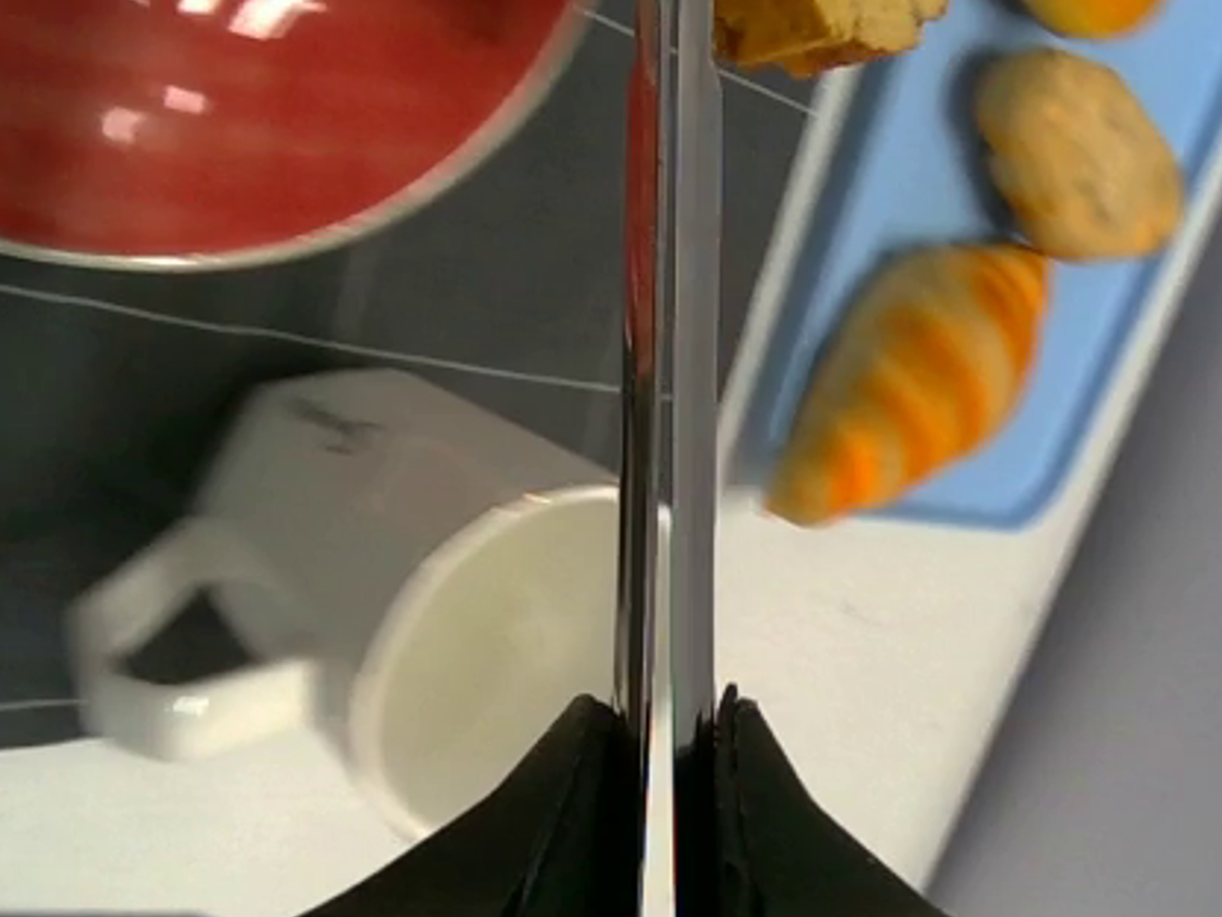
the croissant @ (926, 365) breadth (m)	0.068
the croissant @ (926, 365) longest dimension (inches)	4.1
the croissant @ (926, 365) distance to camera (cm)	39.3
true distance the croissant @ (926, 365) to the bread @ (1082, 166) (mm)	95
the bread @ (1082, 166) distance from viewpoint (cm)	40.6
